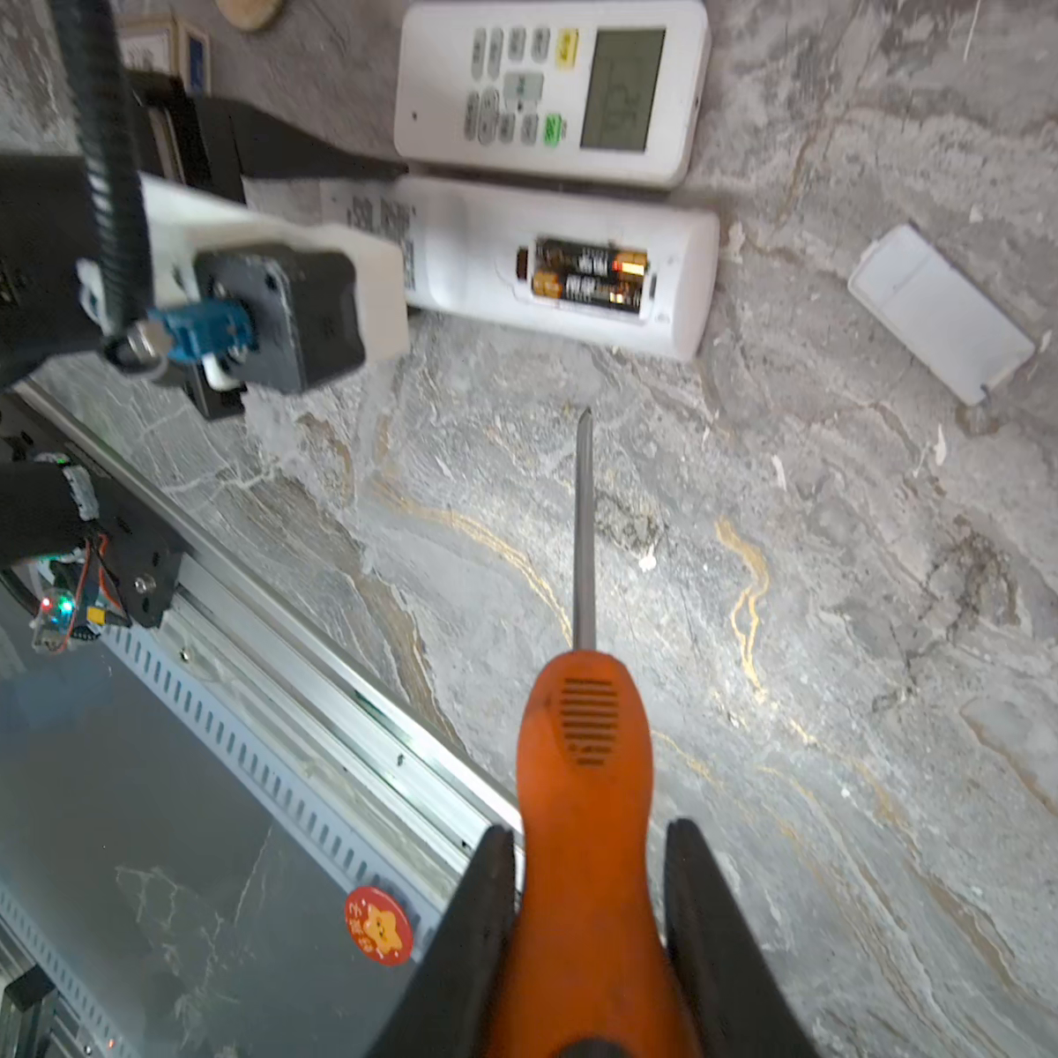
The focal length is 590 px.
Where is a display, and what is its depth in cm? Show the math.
Position in the image: (623, 49)
Opposite edges: (590, 83), (654, 92)
Apparent span = √((654 - 590)² + (92 - 83)²) = 65 px
Physical span ≈ 2.5 cm
Distance from the camera = focal length × physical span / apparent span = 590 × 2.5 / 65 = 22.7 cm
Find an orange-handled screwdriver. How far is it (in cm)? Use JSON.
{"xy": [588, 986], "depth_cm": 6.7}
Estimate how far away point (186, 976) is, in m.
0.455
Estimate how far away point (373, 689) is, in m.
0.336
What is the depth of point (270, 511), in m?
0.345
